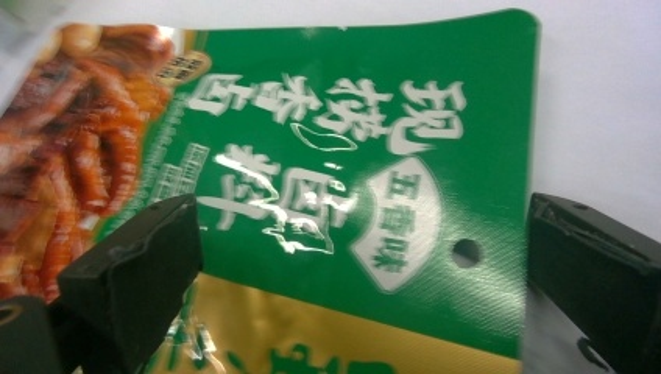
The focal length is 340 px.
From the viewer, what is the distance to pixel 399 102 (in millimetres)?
114

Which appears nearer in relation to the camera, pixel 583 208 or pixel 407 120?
pixel 583 208

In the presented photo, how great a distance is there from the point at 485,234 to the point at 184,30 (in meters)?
0.16

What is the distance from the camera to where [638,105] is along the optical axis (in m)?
0.11

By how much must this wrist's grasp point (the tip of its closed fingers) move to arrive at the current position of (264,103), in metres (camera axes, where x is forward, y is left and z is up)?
(0.012, 0.033, 0.039)

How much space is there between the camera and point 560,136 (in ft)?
0.35

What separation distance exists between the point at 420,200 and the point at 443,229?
1.1 cm

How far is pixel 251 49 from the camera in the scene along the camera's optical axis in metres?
0.14

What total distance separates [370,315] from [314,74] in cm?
8.7

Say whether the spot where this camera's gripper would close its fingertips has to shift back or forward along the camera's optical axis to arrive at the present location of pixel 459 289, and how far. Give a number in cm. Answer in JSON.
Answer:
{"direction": "back", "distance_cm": 2.6}

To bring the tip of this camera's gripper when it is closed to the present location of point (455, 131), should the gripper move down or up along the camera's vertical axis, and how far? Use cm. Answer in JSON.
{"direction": "up", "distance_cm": 2.6}

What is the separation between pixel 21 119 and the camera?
0.15 meters

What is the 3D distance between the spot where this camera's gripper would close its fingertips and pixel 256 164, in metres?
0.04

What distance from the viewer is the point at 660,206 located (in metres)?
0.09

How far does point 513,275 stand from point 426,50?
8.0cm

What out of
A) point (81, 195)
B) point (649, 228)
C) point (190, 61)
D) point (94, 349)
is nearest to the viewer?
point (94, 349)

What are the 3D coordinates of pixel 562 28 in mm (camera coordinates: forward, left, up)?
(121, -84, 57)

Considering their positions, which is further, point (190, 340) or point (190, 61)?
point (190, 61)

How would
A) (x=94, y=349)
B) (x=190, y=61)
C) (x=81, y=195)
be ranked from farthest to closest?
1. (x=190, y=61)
2. (x=81, y=195)
3. (x=94, y=349)

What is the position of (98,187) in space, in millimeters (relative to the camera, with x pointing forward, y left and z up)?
(124, 85, 0)

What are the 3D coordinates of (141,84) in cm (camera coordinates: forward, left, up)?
(14.2, 7.9, 4.3)

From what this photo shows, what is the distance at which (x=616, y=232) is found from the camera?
2.59 inches

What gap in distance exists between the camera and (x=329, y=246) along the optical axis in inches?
3.93

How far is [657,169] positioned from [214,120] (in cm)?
14.2

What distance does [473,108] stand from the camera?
107 mm

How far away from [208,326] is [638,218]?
0.13 metres

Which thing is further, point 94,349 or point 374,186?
point 374,186
